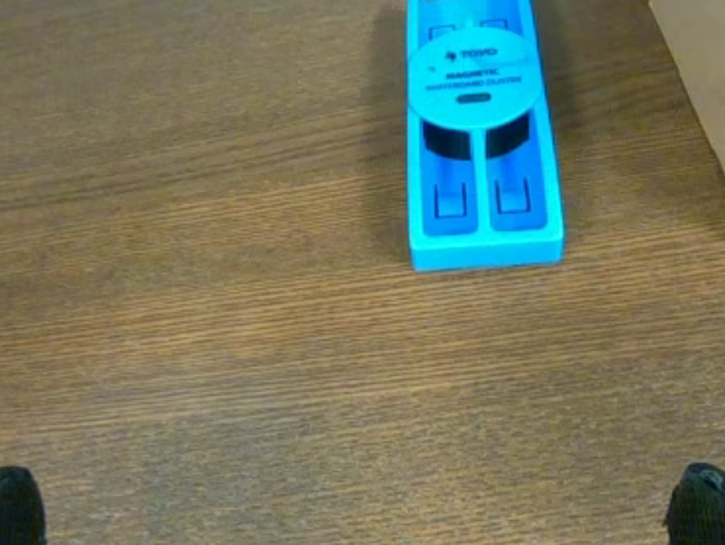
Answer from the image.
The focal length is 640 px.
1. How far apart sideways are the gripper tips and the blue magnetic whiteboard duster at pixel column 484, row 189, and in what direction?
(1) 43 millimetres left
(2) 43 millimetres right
(2)
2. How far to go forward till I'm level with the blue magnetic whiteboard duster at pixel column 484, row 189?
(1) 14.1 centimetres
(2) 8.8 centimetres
(1)
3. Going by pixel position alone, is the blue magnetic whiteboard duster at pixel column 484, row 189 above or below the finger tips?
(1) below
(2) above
(2)
